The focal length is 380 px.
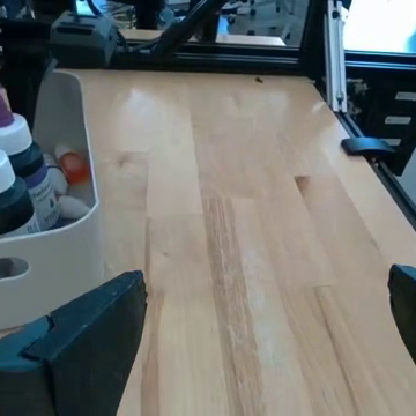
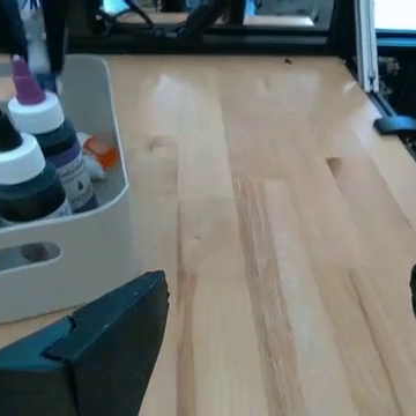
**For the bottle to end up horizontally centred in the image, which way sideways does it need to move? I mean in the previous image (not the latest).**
right

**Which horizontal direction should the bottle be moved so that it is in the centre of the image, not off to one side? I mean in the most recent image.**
right

